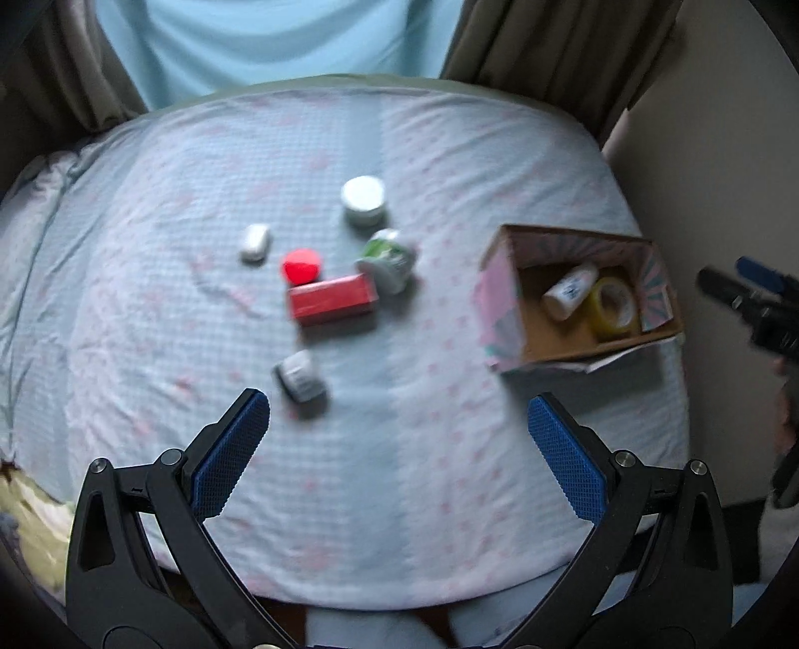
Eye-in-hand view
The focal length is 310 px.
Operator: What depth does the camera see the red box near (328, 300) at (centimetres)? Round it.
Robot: 37
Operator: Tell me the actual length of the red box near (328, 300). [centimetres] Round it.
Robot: 11
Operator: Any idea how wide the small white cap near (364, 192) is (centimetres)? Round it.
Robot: 6
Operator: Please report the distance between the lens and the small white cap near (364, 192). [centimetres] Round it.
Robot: 43
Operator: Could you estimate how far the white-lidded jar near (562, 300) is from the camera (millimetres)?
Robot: 388
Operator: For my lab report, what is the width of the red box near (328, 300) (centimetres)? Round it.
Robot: 5
